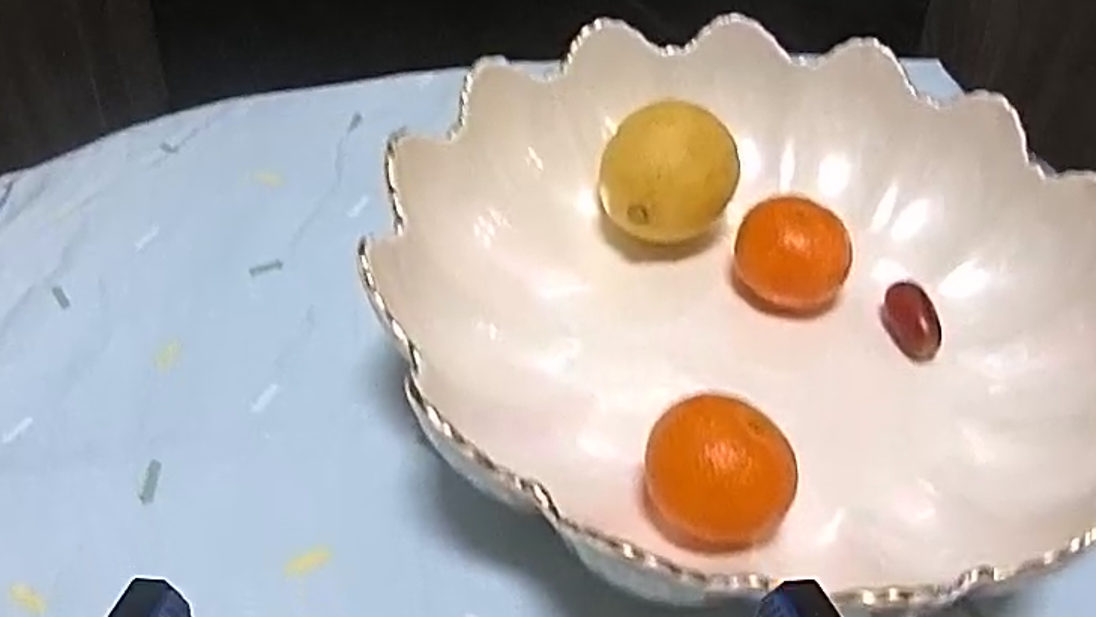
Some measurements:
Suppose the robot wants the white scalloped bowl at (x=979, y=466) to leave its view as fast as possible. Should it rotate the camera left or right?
Left
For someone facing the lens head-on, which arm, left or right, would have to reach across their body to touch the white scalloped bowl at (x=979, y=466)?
Right
